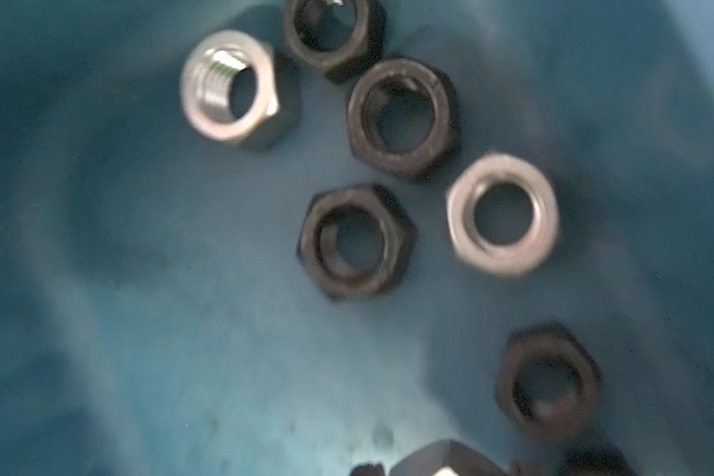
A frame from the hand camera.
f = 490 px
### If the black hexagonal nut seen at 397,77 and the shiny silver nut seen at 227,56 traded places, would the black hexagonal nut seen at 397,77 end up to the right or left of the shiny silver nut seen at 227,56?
left

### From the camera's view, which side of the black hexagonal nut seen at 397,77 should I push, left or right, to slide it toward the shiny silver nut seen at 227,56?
right

